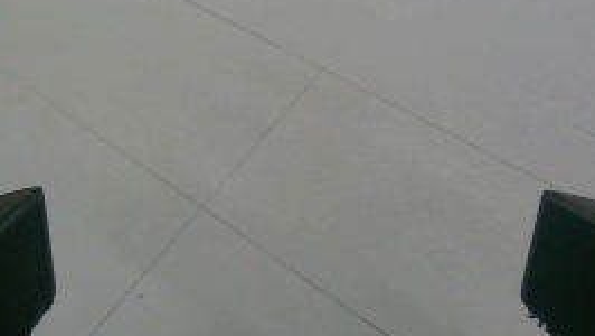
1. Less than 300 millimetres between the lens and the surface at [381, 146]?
yes
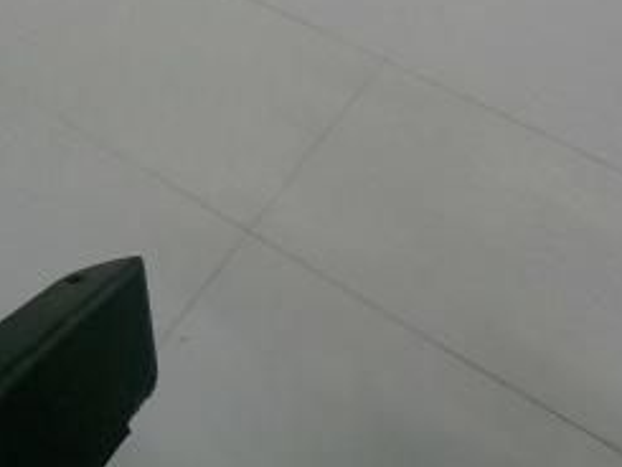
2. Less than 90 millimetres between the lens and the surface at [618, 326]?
no
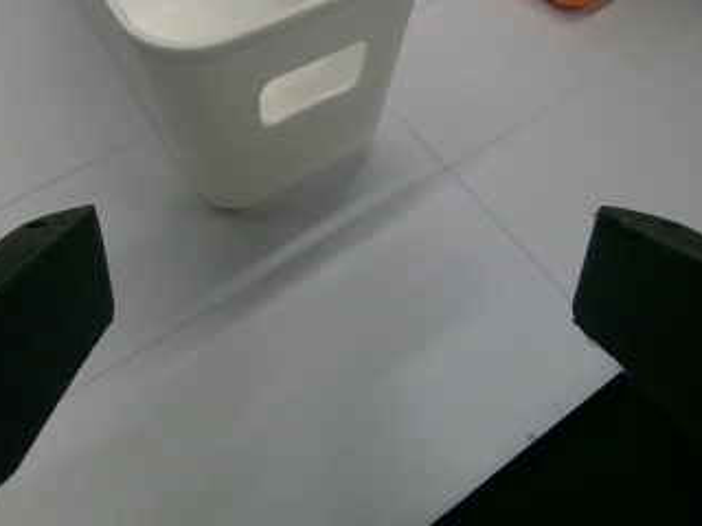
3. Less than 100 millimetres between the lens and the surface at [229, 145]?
no
